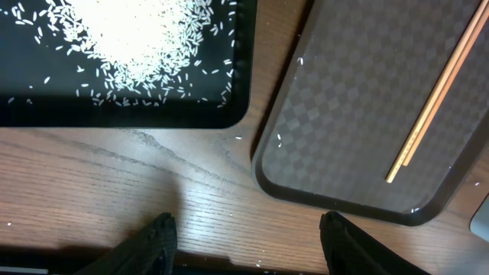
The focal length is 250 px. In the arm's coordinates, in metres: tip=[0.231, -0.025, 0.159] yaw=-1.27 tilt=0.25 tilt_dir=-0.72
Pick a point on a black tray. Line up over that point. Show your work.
Black tray: at (33, 62)
Spot straight below the gripper: (212, 127)
Offset right in the image ≈ -0.144 m
Offset up in the image ≈ 0.055 m
Image right, in the arm's axes = (cos(yaw), sin(yaw)) = (cos(-1.27), sin(-1.27)) = (0.296, -0.955)
Image up, in the arm's axes = (-sin(yaw), cos(yaw)) = (0.955, 0.296)
Move = offset right * image right + offset up * image up = -0.144 * (0.296, -0.955) + 0.055 * (0.955, 0.296) = (0.010, 0.154) m
Target = tip + move = (0.231, -0.025) + (0.010, 0.154) = (0.241, 0.129) m
Distance to move = sqrt(0.010^2 + 0.154^2) = 0.154 m
Already lined up (within 0.02 m)? 0.154 >= 0.02, so no
